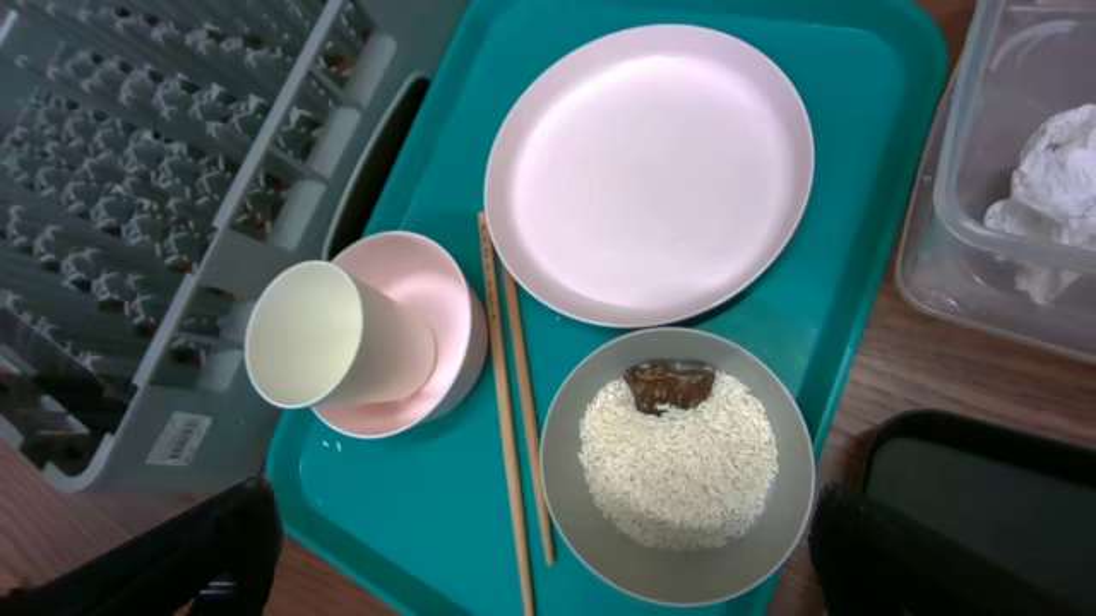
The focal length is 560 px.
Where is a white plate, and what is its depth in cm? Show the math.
Position in the image: (653, 161)
Edge pixels: (487, 176), (812, 176)
Size in pixels = 812 - 487 = 325 px
True size ≈ 18.5 cm
Depth = focal length * true size / size in pixels = 560 * 18.5 / 325 = 31.9 cm
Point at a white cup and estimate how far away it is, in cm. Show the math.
Position in the image: (339, 349)
Edge pixels: (247, 337), (427, 327)
Size in pixels = sqrt((427 - 247)^2 + (337 - 327)^2) = 180 px
True size ≈ 9.6 cm
Depth = focal length * true size / size in pixels = 560 * 9.6 / 180 = 29.9 cm
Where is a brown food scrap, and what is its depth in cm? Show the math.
Position in the image: (672, 384)
Edge pixels: (632, 393), (714, 376)
Size in pixels = sqrt((714 - 632)^2 + (393 - 376)^2) = 84 px
True size ≈ 4.1 cm
Depth = focal length * true size / size in pixels = 560 * 4.1 / 84 = 27.3 cm
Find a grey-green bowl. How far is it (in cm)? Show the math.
Position in the image: (668, 575)
Edge pixels: (542, 467), (814, 467)
Size in pixels = 814 - 542 = 272 px
True size ≈ 12.1 cm
Depth = focal length * true size / size in pixels = 560 * 12.1 / 272 = 24.9 cm
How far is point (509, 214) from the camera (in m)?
0.344
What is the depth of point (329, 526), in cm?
34.7
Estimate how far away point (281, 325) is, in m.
0.292
